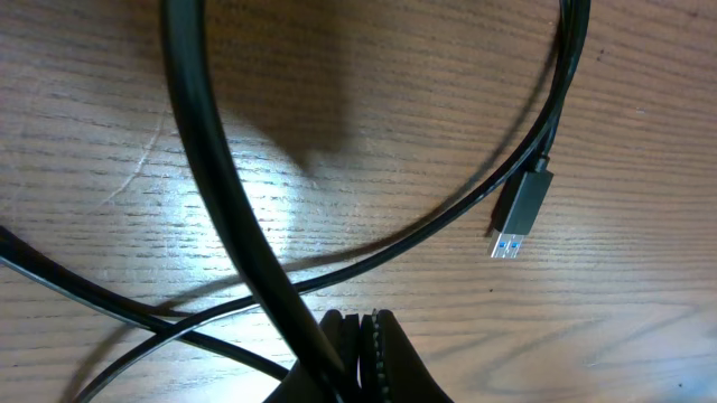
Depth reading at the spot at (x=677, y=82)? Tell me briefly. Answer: Somewhere near 14.3 cm.
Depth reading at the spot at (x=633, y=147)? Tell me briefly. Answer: Somewhere near 15.5 cm.
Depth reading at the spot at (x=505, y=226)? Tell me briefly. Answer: Somewhere near 14.9 cm.
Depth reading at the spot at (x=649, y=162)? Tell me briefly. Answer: Somewhere near 16.4 cm.
